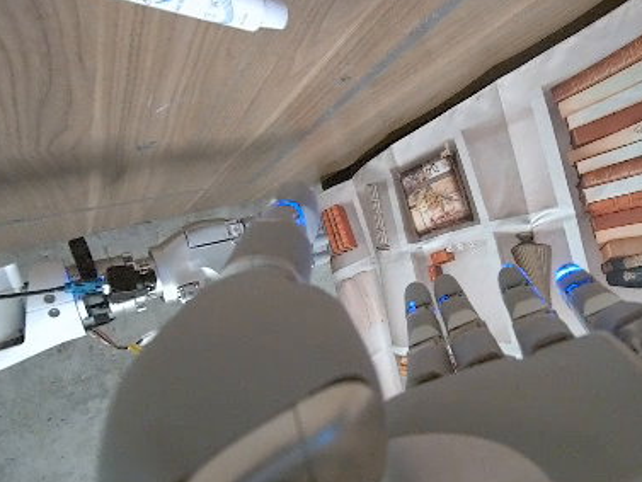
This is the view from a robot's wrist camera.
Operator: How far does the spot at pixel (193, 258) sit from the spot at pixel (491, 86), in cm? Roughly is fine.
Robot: 45 cm
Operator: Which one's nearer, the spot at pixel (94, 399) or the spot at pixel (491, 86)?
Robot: The spot at pixel (491, 86)
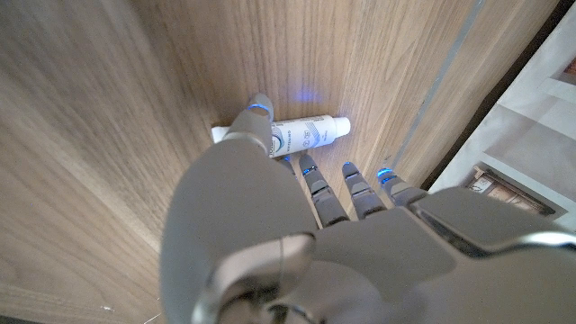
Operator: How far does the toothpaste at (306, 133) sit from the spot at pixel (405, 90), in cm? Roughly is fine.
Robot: 15 cm
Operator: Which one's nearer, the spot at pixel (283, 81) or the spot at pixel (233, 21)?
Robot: The spot at pixel (233, 21)
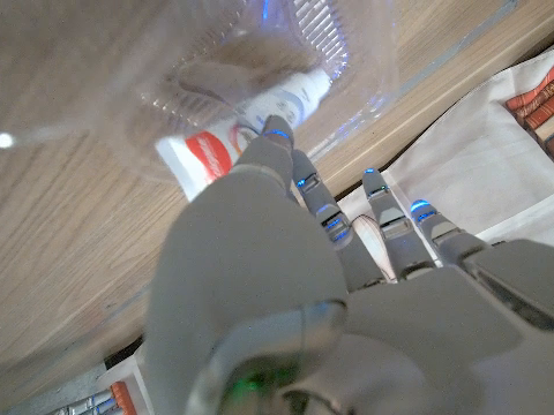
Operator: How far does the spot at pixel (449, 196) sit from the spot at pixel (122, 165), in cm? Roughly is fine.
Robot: 45 cm
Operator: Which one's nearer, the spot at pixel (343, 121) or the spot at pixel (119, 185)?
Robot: The spot at pixel (119, 185)
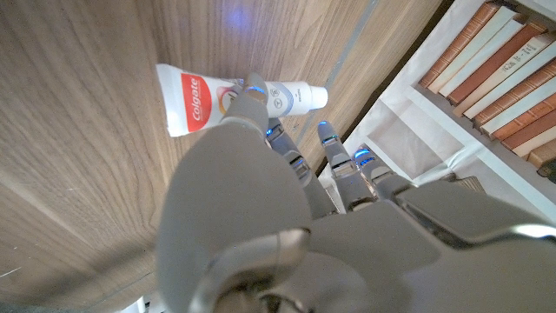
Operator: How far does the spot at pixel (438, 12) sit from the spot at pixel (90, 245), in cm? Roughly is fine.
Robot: 65 cm
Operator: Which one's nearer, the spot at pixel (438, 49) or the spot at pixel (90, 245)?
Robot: The spot at pixel (90, 245)
